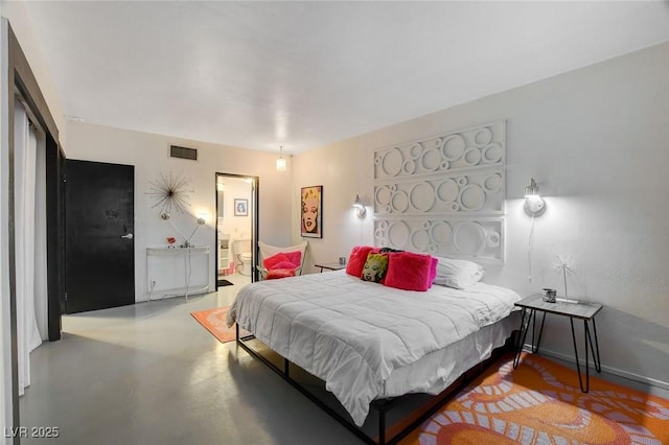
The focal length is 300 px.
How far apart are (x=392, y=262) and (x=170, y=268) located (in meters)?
3.73

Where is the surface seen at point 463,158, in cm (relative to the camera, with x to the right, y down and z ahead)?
(147, -73, 346)

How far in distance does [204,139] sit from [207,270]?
87.9 inches

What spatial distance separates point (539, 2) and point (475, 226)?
2099 mm

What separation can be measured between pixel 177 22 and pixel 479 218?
325 cm

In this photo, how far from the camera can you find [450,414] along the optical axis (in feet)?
6.70

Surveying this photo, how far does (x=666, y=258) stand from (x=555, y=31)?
1.90 metres

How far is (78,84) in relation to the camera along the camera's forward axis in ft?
10.0

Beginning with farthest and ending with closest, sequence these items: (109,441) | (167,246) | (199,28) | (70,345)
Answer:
(167,246) > (70,345) > (199,28) > (109,441)

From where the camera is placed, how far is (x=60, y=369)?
8.52 feet

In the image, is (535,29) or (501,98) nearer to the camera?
(535,29)

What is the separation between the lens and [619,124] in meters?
2.51

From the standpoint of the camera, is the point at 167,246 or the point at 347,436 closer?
the point at 347,436

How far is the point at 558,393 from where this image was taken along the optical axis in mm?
2293

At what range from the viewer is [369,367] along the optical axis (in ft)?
5.61

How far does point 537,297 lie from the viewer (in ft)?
9.25

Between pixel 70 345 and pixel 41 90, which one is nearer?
pixel 41 90

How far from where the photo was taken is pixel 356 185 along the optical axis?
15.8 ft

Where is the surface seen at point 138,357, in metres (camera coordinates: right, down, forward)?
(-1.83, 1.26, 2.83)

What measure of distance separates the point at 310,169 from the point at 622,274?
14.9 feet

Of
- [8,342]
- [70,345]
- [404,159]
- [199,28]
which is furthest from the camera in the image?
[404,159]

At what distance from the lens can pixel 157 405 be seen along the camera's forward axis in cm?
211

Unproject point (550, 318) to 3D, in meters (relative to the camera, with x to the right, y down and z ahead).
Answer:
(2.05, 0.91, 2.88)
